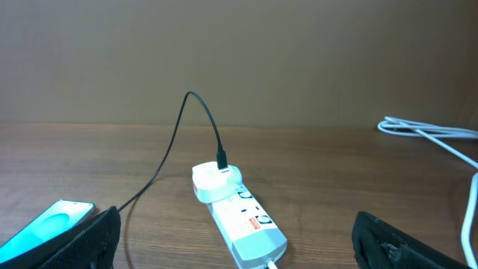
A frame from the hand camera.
[request] What forward advance puts the fingertips level with the socket near [246, 220]?
[A] 16.6 centimetres
[B] 72.5 centimetres
[C] 34.7 centimetres
[D] 151.7 centimetres
[reply] A
[request] Lateral offset, tool tip to the socket near [246, 220]?
[reply] Right by 1.2 centimetres.
